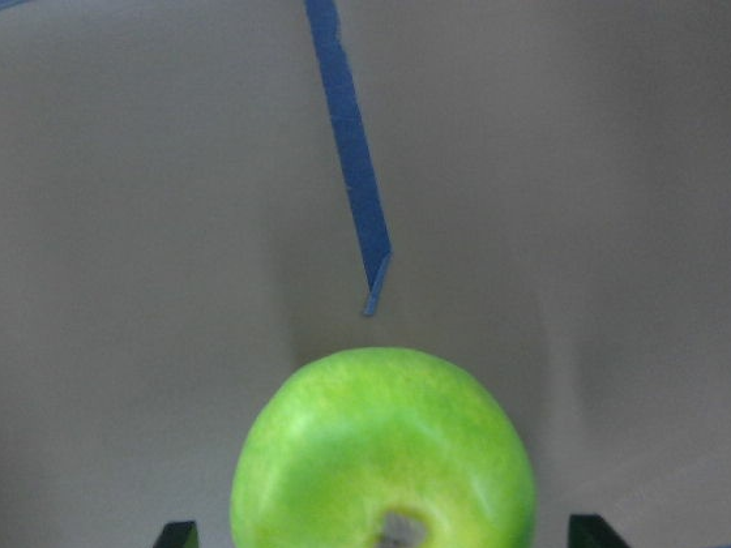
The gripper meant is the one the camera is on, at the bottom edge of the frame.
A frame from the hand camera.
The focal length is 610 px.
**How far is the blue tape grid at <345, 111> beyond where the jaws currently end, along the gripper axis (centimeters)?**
Looks like 5.1 centimeters.

